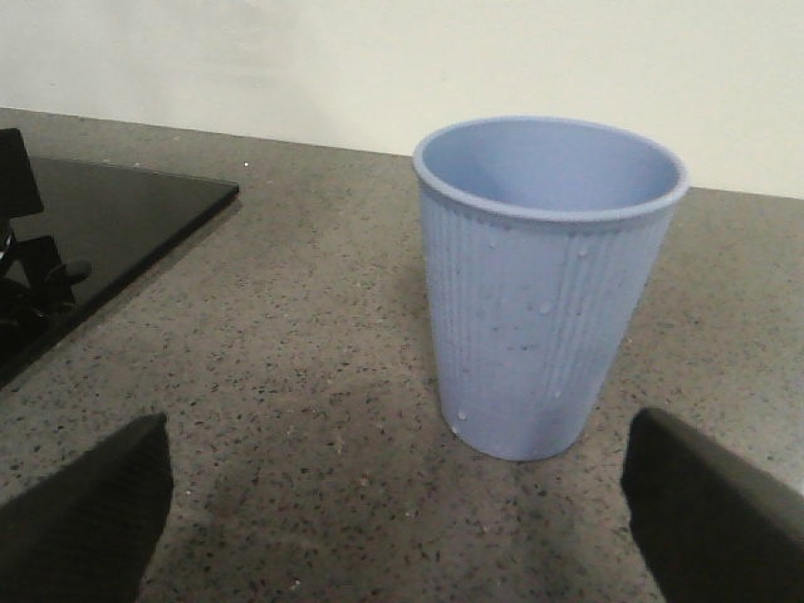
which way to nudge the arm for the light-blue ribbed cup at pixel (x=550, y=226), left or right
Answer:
right
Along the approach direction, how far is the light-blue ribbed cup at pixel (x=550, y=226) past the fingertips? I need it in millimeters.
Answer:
47
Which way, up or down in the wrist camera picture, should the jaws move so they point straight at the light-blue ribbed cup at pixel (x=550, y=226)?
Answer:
up
